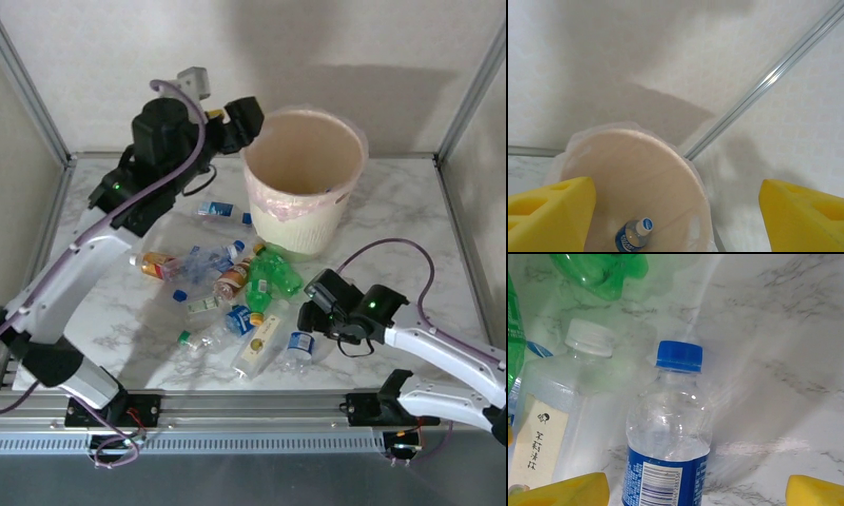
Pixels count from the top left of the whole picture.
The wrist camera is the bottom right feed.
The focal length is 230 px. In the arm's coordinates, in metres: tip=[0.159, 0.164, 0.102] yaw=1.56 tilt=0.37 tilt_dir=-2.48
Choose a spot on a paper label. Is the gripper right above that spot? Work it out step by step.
Paper label: at (539, 443)
Spot straight below the gripper: (725, 427)
Gap right in the image: about -0.116 m
Gap up in the image: about -0.004 m
Image right, in the arm's axes = (cos(yaw), sin(yaw)) = (cos(1.56), sin(1.56)) = (0.011, 1.000)
Image up, in the arm's axes = (-sin(yaw), cos(yaw)) = (-1.000, 0.011)
Move = gap right * image right + gap up * image up = -0.116 * (0.011, 1.000) + (-0.004) * (-1.000, 0.011) = (0.003, -0.116) m
Goal = tip + move = (0.159, 0.164) + (0.003, -0.116) = (0.162, 0.048) m
Length of the move = sqrt(0.003^2 + (-0.116)^2) = 0.116 m
Lined up (within 0.02 m)? 0.116 >= 0.02, so no
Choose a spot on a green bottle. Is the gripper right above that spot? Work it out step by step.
Green bottle: at (603, 272)
Spot straight below the gripper: (725, 427)
Gap right in the image: about -0.070 m
Gap up in the image: about 0.104 m
Image right, in the arm's axes = (cos(yaw), sin(yaw)) = (cos(1.56), sin(1.56)) = (0.011, 1.000)
Image up, in the arm's axes = (-sin(yaw), cos(yaw)) = (-1.000, 0.011)
Move = gap right * image right + gap up * image up = -0.070 * (0.011, 1.000) + 0.104 * (-1.000, 0.011) = (-0.105, -0.069) m
Goal = tip + move = (0.159, 0.164) + (-0.105, -0.069) = (0.054, 0.095) m
Length of the move = sqrt((-0.105)^2 + (-0.069)^2) = 0.126 m
Lined up (within 0.02 m)? 0.126 >= 0.02, so no
